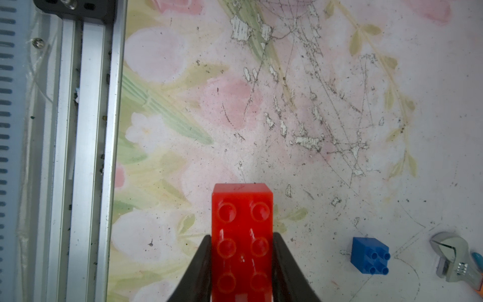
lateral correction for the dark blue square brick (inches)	right by 5.9
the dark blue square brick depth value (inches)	7.7
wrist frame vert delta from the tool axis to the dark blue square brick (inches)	down by 4.1
